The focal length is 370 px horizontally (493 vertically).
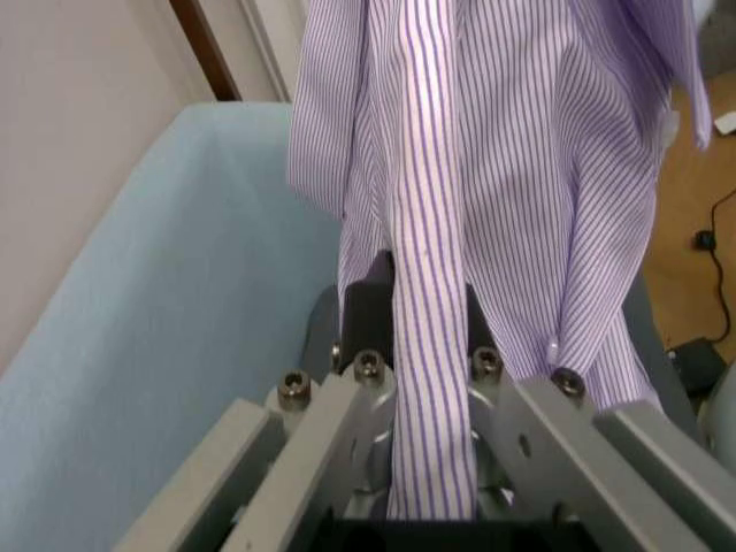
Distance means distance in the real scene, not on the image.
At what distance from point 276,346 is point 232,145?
0.289 meters

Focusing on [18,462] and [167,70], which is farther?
[167,70]

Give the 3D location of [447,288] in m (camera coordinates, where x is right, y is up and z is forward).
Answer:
(0.023, -0.002, 0.103)

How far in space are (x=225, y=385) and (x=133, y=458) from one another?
0.168m

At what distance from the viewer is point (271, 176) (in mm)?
668

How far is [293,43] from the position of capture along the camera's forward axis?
1.033 m

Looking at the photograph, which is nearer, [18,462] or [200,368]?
[18,462]

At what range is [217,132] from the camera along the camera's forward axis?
0.635 meters

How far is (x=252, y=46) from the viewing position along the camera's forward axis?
1.029 metres

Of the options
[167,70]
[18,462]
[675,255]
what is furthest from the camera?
[675,255]

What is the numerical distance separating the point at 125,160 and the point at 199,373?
0.288 metres

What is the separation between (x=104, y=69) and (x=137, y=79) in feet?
0.208

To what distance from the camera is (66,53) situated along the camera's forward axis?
1.715 ft

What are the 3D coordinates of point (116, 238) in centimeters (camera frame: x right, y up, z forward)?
(-32.3, 3.8, 48.0)

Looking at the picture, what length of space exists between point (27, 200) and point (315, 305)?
19.82 inches

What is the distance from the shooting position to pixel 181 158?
22.80 inches

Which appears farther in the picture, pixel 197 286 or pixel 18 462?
pixel 197 286

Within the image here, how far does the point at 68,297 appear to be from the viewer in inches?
16.71

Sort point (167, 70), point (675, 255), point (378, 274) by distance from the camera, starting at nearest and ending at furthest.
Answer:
point (378, 274)
point (167, 70)
point (675, 255)

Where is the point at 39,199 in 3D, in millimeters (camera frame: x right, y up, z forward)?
(-412, 74, 467)

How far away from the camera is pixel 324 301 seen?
0.823 meters

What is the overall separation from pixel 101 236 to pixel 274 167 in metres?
0.278

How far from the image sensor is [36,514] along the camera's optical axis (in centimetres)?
33.7
